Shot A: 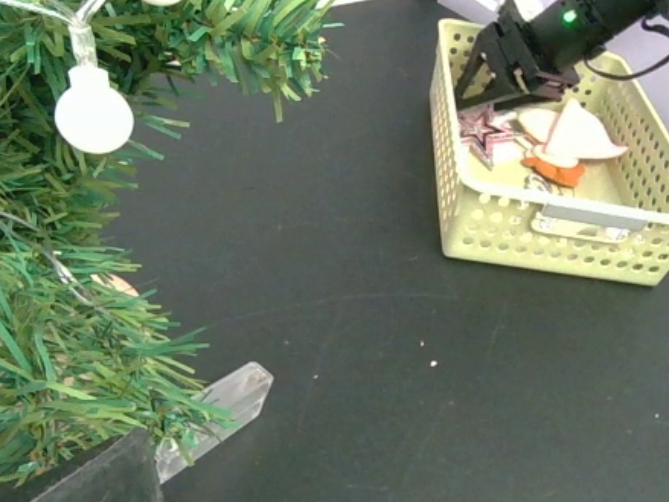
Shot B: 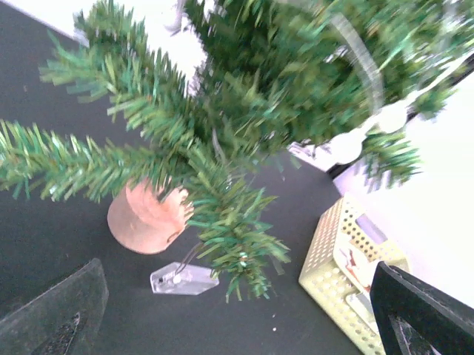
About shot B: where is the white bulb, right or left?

Right.

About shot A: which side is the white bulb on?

Left.

